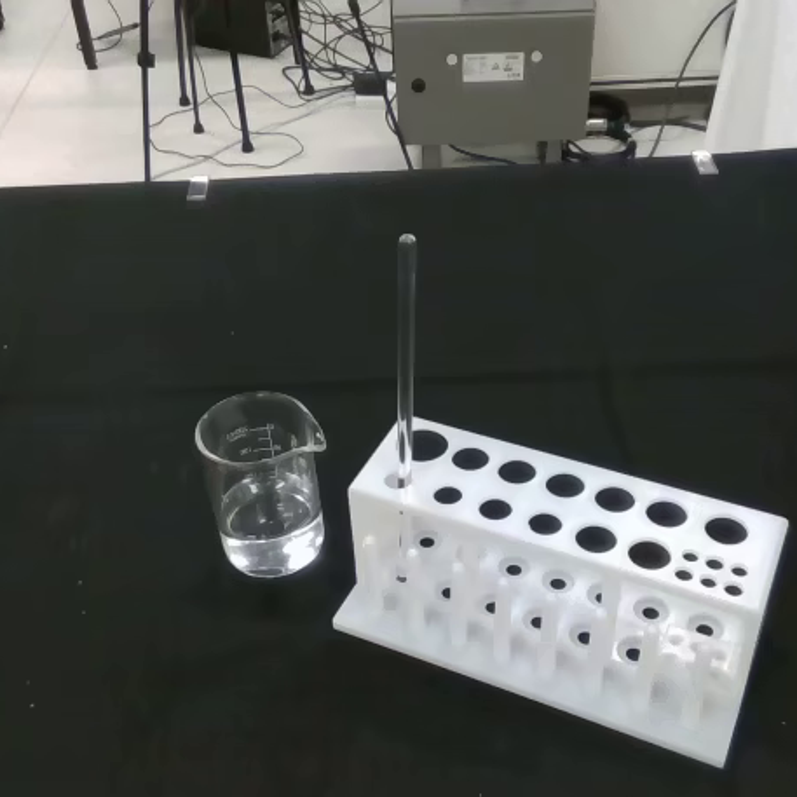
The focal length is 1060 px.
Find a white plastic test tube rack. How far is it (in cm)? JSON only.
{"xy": [600, 593], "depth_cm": 55.7}
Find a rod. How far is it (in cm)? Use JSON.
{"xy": [407, 248], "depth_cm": 49.1}
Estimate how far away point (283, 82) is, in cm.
309.6
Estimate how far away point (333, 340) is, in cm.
85.4
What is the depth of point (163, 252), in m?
0.96
